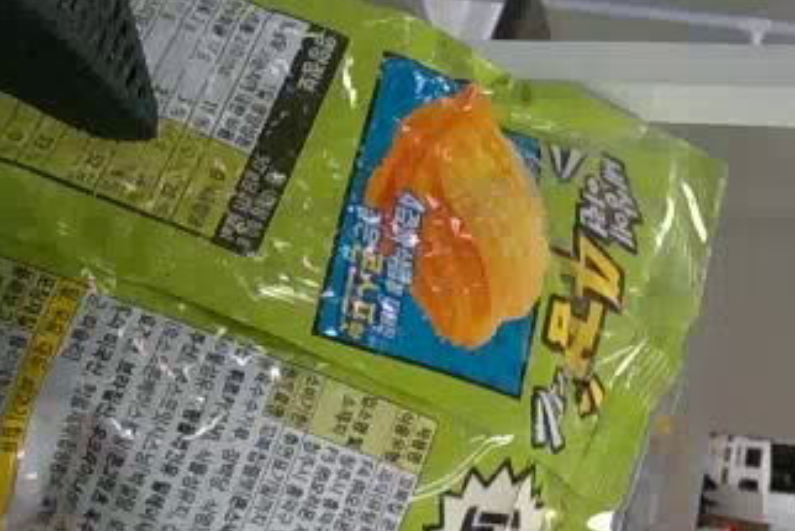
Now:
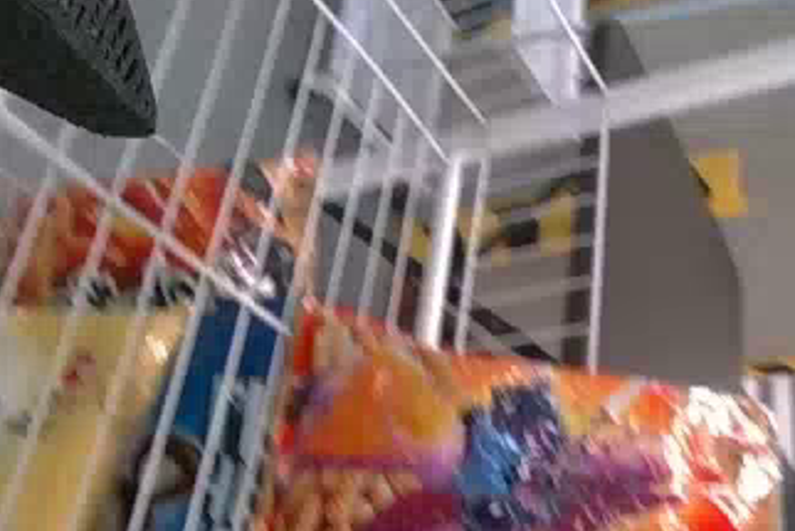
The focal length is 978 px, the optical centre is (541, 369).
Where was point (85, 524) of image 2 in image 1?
out of view
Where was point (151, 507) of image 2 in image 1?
out of view
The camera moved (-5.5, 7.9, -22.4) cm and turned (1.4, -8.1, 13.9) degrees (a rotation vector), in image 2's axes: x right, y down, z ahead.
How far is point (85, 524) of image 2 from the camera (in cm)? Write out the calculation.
Same point in image 1: out of view, so can't triangulate
Estimated depth ≈ 39.6 cm
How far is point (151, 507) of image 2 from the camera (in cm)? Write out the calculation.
Same point in image 1: out of view, so can't triangulate
Estimated depth ≈ 43.9 cm
